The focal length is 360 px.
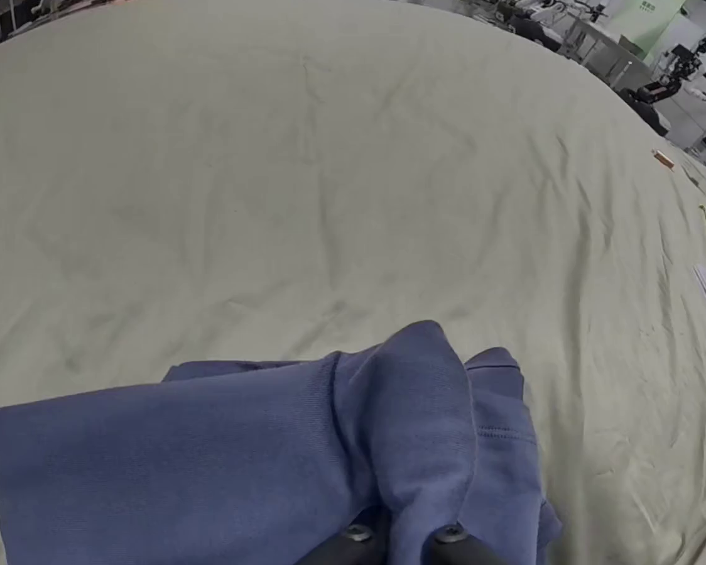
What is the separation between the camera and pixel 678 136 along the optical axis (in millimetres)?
3051

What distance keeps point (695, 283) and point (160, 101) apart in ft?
2.08

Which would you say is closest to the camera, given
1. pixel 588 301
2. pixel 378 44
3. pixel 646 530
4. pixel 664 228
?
pixel 646 530

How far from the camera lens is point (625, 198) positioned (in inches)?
14.48

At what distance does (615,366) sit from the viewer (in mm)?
211

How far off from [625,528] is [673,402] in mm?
128

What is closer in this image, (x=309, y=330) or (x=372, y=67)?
(x=309, y=330)

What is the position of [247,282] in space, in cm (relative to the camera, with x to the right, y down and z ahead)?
(-5.9, -0.1, 19.5)

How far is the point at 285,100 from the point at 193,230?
0.17 metres

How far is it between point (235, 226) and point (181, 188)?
56 mm

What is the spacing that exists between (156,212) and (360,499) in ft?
0.69

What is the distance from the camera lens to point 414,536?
0.07 meters

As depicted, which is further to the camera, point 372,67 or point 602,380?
point 372,67

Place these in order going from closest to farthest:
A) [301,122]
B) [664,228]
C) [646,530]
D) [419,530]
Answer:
[419,530], [646,530], [301,122], [664,228]

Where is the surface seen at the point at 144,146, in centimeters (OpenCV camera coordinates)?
(-16.6, -11.4, 24.6)

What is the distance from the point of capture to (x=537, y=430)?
17.8cm

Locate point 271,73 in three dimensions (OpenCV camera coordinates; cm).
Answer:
(-9.1, -22.4, 33.9)

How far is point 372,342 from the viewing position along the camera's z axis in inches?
7.43

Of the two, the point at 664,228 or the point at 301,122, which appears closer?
the point at 301,122

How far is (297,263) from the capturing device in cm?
20.8

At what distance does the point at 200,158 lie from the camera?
0.802ft

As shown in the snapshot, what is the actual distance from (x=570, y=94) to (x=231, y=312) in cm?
74.6

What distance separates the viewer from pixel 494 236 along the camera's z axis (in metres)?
0.26
